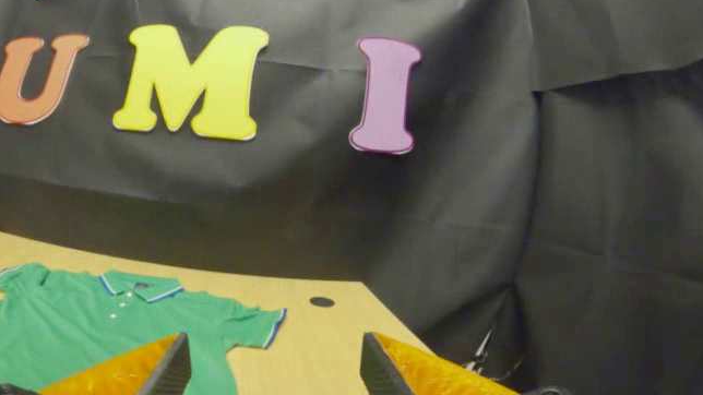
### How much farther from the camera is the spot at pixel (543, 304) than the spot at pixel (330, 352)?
The spot at pixel (543, 304) is 209 mm farther back.

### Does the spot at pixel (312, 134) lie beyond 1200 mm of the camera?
no

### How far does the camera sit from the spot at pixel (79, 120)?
It's 657 mm away.

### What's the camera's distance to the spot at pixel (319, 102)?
Roughly 783 mm from the viewpoint.

